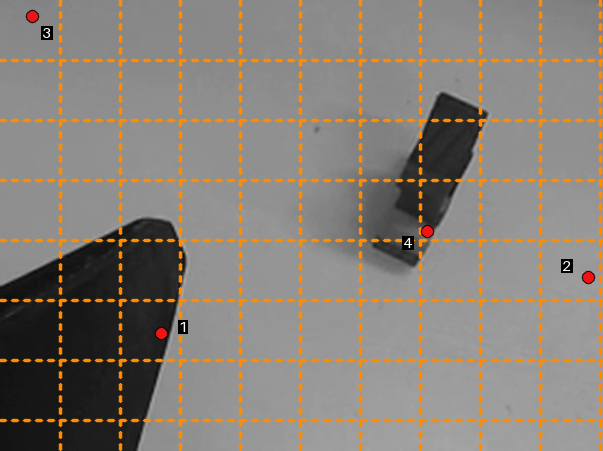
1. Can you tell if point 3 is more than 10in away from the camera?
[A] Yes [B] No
A
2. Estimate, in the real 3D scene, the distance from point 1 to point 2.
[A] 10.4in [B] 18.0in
B
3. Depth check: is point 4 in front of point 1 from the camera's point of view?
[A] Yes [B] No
B
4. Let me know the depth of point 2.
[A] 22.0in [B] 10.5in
A
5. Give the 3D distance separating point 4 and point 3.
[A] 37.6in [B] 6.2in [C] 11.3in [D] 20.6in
C
